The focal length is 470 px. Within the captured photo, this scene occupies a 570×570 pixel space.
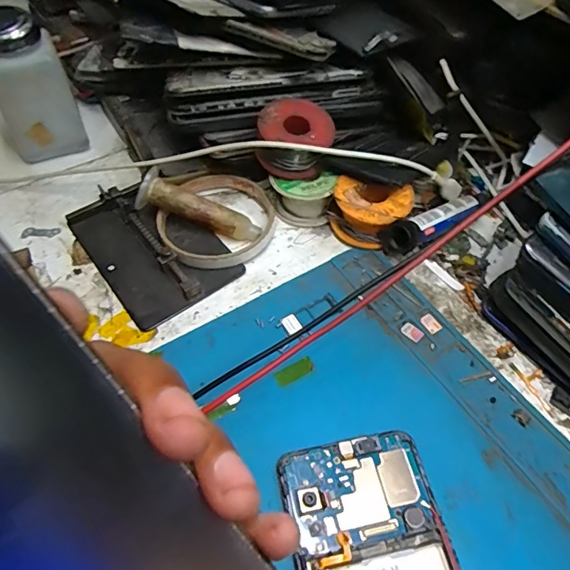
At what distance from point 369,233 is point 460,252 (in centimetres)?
6.7

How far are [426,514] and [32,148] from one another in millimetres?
382

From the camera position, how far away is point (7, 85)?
350 mm

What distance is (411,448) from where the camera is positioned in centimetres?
24.5

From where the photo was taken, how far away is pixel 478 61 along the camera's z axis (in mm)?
363

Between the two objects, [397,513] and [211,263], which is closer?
[397,513]

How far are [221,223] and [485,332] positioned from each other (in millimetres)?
188

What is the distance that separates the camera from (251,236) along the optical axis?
334mm

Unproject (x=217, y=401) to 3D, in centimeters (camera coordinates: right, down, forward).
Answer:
(-3.4, 5.9, 23.9)

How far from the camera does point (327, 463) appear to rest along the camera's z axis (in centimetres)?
24.0

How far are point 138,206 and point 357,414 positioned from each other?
0.203 meters

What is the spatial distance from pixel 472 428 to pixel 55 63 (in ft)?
1.241

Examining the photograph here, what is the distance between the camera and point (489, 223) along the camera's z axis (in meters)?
0.347

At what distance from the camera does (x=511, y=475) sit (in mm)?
242

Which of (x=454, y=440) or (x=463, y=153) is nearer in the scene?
(x=454, y=440)

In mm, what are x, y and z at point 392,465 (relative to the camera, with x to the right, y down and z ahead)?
(55, 92, 240)

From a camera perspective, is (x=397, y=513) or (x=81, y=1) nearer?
(x=397, y=513)

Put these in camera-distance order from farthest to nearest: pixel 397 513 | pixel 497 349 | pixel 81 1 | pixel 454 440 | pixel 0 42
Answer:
pixel 81 1 > pixel 0 42 > pixel 497 349 > pixel 454 440 > pixel 397 513

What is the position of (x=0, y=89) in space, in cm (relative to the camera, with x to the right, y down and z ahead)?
(-21.3, -14.6, 35.2)

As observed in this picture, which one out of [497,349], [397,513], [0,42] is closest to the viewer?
[397,513]

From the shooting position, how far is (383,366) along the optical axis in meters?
0.279

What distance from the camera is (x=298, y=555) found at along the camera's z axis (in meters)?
0.217

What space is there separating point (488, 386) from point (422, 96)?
205mm
